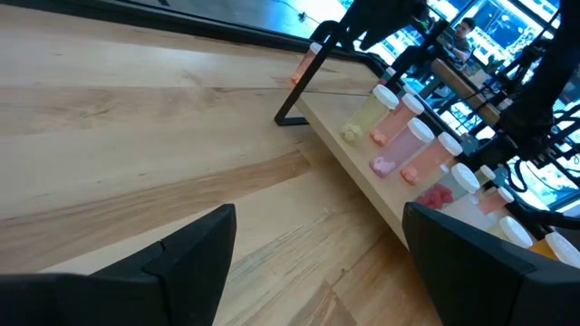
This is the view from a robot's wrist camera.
to line up with the gripper, the white cap at 464,176 should go in the frame to the left.
The sideways direction that takes the gripper away from the pink bottle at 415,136 is left.
